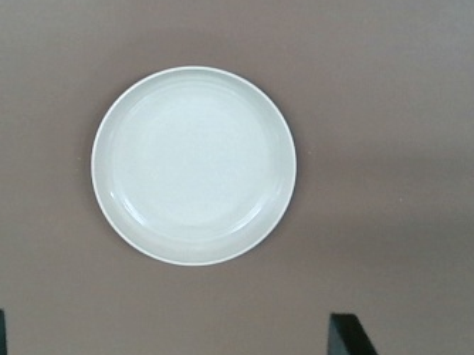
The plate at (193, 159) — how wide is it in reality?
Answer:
Something like 19.7 cm.
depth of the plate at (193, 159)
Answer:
It's about 55.0 cm away.
